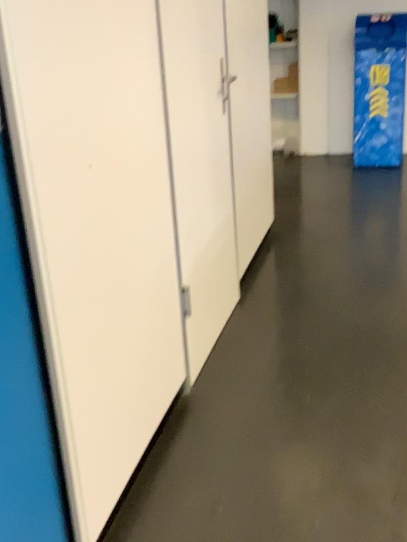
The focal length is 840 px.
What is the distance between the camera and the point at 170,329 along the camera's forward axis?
3.04 m

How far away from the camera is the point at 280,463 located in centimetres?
270

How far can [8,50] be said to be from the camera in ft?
6.05

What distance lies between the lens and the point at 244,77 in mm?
4168

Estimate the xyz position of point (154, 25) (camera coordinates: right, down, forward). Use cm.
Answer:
(-16, -79, 279)

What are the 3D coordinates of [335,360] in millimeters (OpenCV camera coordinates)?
(533, 362, 3375)

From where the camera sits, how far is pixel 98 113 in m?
2.29

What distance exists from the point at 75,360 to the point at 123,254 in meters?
0.48

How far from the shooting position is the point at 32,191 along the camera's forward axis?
1909 millimetres

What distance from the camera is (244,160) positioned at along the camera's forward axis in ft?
13.8

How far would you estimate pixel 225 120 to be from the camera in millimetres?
3861

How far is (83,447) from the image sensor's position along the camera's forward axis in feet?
7.10

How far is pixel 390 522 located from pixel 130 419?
0.85 meters

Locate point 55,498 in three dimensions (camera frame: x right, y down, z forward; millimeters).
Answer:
(-374, 577, 2113)
